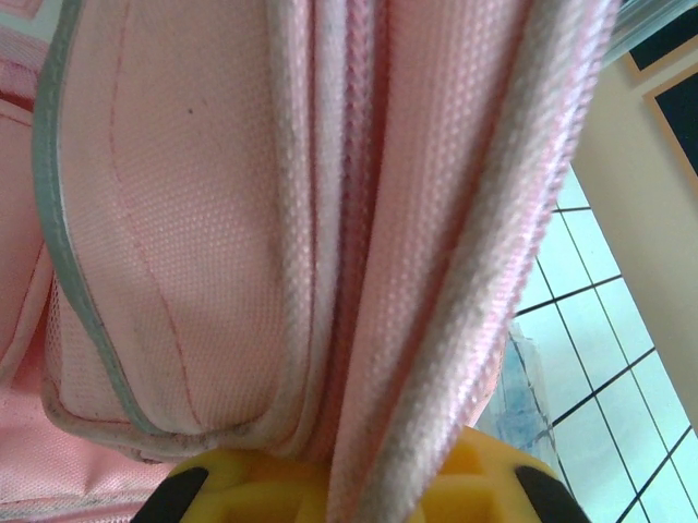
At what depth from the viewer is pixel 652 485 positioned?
437mm

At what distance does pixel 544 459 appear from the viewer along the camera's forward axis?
1.169 ft

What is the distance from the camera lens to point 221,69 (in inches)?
2.02

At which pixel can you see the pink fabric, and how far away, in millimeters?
(219, 218), 59 millimeters

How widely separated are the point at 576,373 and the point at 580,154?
14.88 inches

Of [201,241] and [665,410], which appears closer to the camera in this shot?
[201,241]

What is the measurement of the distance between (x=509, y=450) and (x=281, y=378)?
0.039 m

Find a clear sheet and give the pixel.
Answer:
[526, 393]

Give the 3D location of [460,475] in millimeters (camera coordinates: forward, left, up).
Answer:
(62, -16, -31)

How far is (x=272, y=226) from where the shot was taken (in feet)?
0.182

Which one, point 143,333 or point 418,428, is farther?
point 143,333

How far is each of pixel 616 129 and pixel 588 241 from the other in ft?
0.632

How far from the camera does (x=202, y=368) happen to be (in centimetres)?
7.1

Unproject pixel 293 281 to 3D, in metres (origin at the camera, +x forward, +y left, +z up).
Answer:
(0.055, 0.007, -0.002)

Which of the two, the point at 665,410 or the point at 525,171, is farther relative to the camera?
the point at 665,410

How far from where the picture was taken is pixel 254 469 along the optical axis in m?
0.065

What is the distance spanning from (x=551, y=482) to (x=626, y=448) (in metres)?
0.477

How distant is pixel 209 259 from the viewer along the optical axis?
6.2 centimetres

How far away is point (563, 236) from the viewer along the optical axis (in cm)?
51.6
